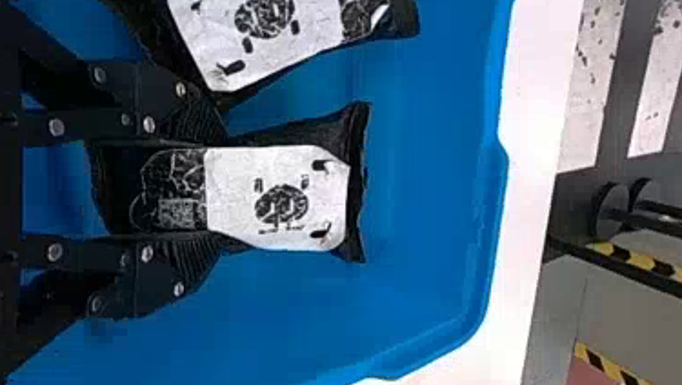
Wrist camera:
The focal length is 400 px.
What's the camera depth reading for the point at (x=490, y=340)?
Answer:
about 0.40 m
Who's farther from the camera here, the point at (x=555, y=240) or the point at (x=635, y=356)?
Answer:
the point at (x=635, y=356)
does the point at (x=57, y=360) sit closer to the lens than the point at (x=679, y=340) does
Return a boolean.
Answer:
true
